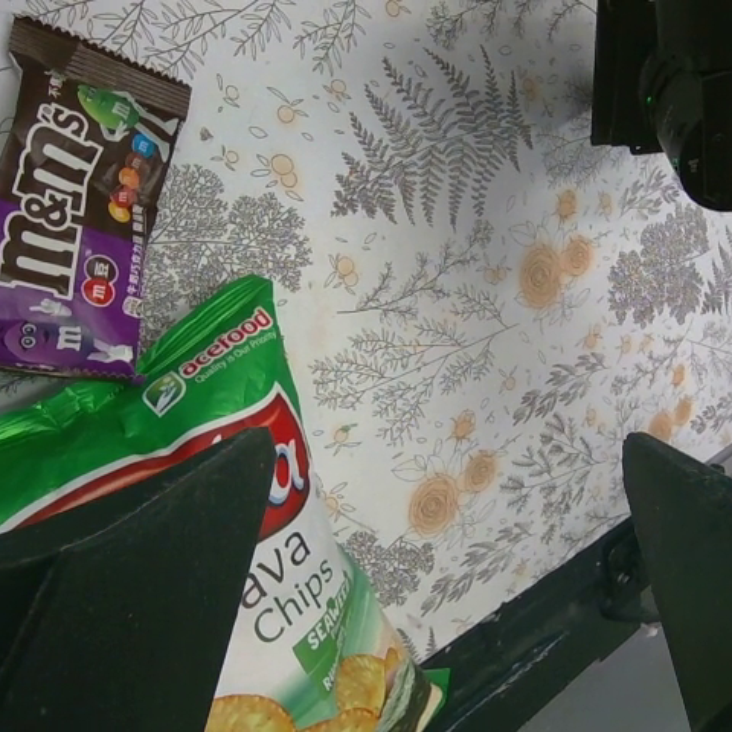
Measured left/right from the fingertips, the stray packet near (x=78, y=179) sits 6in to the left.
In the pointing direction, the distance still to close between the jaws and the stray packet near (x=78, y=179) is 5in.
